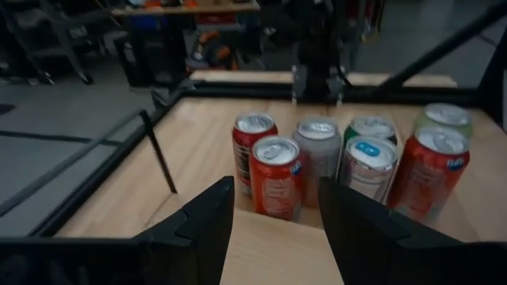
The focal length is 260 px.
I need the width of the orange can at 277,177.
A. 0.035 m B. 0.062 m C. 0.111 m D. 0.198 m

B

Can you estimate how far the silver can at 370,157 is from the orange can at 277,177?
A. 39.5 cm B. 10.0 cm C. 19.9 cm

B

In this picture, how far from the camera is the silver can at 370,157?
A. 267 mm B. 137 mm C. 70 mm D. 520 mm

A

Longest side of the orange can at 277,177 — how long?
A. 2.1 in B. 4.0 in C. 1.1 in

B

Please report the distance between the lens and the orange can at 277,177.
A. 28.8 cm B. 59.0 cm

A

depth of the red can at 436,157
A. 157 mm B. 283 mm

B

